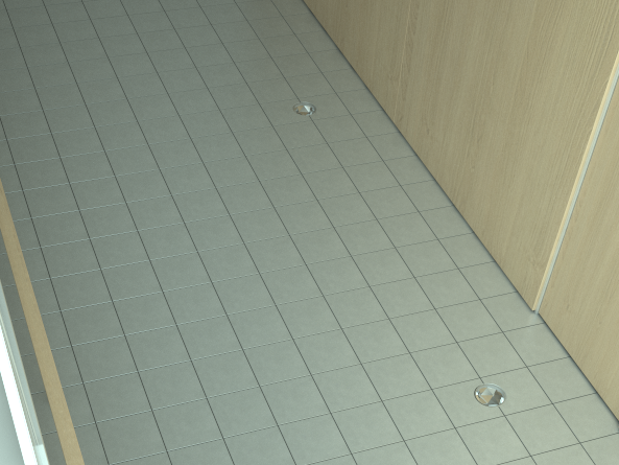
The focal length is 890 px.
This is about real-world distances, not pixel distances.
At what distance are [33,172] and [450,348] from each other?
10.7 ft

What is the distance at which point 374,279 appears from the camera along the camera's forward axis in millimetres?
6072

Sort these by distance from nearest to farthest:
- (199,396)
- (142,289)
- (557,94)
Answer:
1. (199,396)
2. (557,94)
3. (142,289)

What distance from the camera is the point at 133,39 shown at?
8.40 m

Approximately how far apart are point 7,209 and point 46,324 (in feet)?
2.82

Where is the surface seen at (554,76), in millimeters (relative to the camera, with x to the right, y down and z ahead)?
(1351, -799, 5479)

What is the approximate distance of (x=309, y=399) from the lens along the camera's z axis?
5160 millimetres

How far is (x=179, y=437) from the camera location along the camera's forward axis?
16.0ft

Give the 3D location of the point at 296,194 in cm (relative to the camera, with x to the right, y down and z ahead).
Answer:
(-9, -24, 677)

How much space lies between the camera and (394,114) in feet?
24.8

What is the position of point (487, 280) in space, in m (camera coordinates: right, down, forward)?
(1.18, 0.31, 6.13)

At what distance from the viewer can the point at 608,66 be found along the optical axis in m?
5.03

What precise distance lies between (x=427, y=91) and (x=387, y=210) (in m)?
0.88

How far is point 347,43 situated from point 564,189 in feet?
10.7

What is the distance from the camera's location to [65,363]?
5.29 m

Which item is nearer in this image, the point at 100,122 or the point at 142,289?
the point at 142,289

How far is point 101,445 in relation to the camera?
4789mm

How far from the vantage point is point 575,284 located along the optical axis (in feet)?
17.9

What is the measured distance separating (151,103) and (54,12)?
166 cm

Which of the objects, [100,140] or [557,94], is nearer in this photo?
[557,94]

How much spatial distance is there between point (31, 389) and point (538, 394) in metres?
2.97

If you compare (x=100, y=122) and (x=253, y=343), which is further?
(x=100, y=122)

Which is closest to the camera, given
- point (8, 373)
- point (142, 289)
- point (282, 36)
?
point (8, 373)
